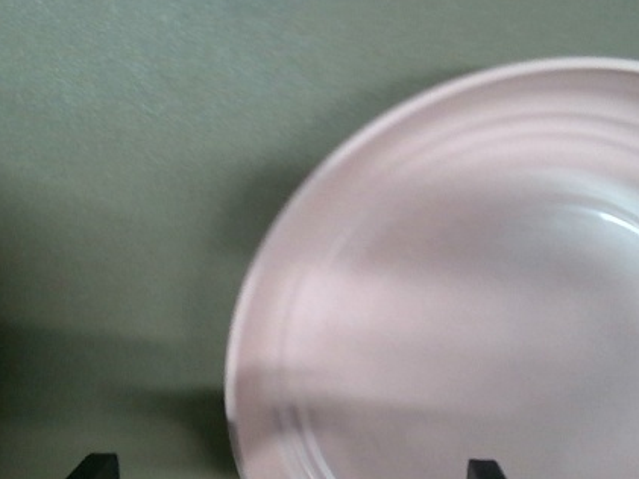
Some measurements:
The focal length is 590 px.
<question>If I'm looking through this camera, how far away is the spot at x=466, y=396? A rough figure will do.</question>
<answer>19 centimeters from the camera.</answer>
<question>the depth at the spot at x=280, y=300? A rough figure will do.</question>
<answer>The camera is 18 centimeters from the spot at x=280, y=300.</answer>
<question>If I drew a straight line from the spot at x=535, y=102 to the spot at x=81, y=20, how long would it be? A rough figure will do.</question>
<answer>roughly 14 centimeters</answer>
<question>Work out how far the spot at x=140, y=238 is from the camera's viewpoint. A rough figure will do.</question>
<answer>Somewhere near 19 centimeters.</answer>
